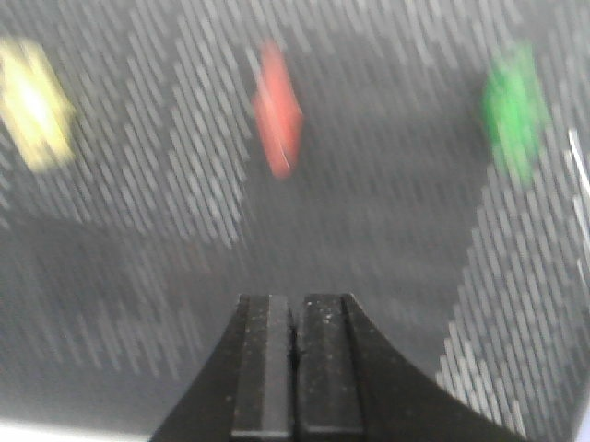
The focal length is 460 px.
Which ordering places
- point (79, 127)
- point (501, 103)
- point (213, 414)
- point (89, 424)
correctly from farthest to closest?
1. point (89, 424)
2. point (79, 127)
3. point (501, 103)
4. point (213, 414)

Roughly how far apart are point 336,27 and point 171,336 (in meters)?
0.264

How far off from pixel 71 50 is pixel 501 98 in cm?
29.2

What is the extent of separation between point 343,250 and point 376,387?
0.271 metres

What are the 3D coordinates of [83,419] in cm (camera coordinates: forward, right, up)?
(38.8, -17.9, -18.4)

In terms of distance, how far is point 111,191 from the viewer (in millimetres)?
340

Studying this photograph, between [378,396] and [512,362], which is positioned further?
[512,362]

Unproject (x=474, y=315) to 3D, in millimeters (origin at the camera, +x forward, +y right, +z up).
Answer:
(347, 136, -85)

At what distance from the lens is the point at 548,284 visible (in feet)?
1.112

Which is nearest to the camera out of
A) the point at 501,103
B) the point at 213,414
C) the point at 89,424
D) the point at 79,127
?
the point at 213,414

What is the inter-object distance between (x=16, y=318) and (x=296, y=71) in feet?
0.970

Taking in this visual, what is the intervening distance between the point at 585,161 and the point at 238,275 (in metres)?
0.261

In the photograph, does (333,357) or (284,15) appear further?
(284,15)

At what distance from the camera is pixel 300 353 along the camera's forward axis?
0.085 metres

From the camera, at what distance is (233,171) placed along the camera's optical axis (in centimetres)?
33.1

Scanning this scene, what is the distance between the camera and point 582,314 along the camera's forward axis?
341 millimetres

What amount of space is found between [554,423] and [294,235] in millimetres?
258

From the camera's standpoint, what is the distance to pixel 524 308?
344mm

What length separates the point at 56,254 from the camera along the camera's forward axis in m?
0.353

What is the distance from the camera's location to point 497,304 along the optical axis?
34.4cm

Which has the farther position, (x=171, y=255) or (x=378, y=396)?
(x=171, y=255)

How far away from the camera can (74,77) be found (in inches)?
12.62

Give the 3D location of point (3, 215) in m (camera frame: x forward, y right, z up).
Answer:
(0.348, -0.221, -0.009)
